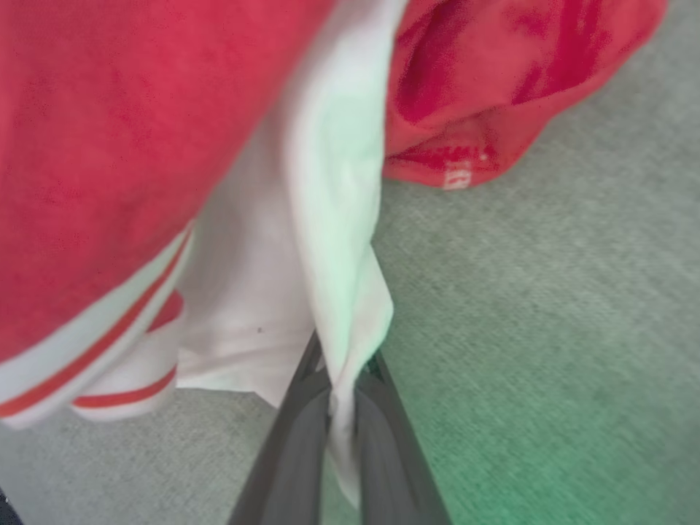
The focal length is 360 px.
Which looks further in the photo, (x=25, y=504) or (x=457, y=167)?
(x=25, y=504)

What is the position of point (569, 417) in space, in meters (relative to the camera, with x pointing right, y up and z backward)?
(0.053, -0.037, -0.088)

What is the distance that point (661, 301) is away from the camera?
8.8cm

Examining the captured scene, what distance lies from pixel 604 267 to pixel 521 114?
1.69 inches

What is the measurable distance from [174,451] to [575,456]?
10.9cm

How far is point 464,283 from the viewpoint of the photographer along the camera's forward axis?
0.311ft

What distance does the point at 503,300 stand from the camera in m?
0.093

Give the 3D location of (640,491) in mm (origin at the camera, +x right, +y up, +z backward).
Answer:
(68, -54, -84)

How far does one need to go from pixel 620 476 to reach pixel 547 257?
0.054 metres

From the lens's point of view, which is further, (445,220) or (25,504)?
(25,504)

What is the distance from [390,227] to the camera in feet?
0.326

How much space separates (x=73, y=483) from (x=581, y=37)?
0.639ft

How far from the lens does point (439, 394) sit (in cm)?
9.3

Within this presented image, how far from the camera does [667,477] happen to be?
8.4 cm

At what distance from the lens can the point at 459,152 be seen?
9.1cm

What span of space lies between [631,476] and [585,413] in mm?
17

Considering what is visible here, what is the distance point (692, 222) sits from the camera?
0.089 metres

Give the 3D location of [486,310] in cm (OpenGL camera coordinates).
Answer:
(3.5, -1.2, -9.3)

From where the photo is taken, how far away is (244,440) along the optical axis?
0.336 feet

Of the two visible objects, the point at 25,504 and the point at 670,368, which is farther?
the point at 25,504
